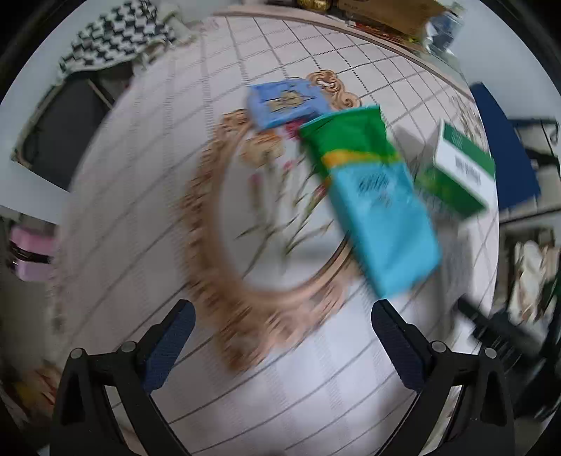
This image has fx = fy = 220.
| the spot at pixel column 197, row 246 vs the spot at pixel column 391, row 78 farther | spot at pixel column 391, row 78 |
| less depth (the spot at pixel column 335, row 168 vs the spot at pixel column 286, row 122) | spot at pixel column 335, row 168 |
| the spot at pixel column 359, row 315 observed depth (cm) | 16.8 |
| the spot at pixel column 109, row 140 camera range (cm) | 18.1 |
| lens-to-spot at pixel column 405, row 183 distance (cm) | 15.7 |
